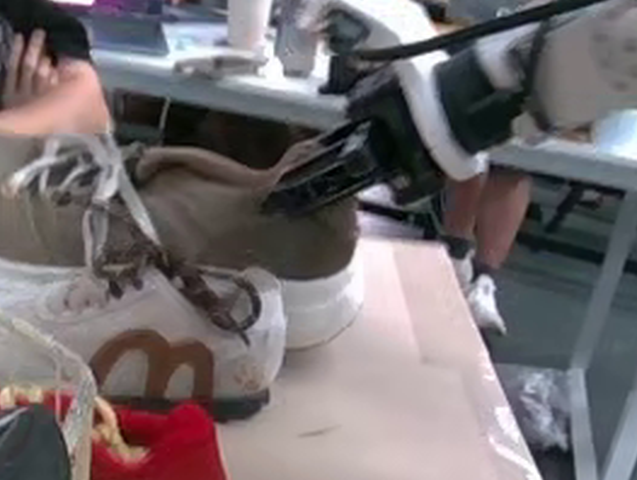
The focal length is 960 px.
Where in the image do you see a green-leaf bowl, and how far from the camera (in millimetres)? I can't find the green-leaf bowl in this picture.
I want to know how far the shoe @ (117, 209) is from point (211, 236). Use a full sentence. The distance of the shoe @ (117, 209) from point (211, 236) is about 49 millimetres.
